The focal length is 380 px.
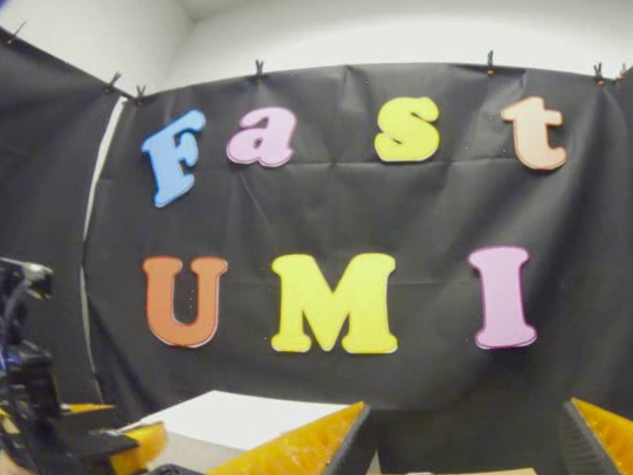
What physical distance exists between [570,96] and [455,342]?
3.306 ft

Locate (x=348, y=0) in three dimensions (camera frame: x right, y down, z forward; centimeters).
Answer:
(2.4, -147.6, 171.4)

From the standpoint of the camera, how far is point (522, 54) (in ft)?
3.90

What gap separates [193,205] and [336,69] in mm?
718

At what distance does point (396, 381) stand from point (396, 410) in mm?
94

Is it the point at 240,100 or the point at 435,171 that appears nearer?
the point at 435,171

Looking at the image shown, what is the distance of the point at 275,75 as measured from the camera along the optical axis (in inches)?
51.03

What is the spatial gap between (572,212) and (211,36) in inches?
85.14

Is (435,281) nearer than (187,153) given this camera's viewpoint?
Yes

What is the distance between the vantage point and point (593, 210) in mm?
897

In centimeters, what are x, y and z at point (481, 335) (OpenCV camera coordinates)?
(43.5, 30.4, 92.1)

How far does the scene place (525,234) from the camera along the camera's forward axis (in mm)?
937

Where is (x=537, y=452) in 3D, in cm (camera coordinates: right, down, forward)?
(58.7, 73.1, 80.1)

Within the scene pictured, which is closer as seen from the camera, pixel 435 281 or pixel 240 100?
pixel 435 281

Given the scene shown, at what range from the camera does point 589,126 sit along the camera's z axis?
92.4 cm

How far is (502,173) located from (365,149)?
1.422 feet

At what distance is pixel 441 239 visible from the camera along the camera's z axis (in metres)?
1.02

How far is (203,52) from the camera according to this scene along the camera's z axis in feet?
6.06

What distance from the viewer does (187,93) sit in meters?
1.36

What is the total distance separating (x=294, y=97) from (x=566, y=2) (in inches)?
59.46

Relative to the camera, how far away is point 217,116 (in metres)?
1.30
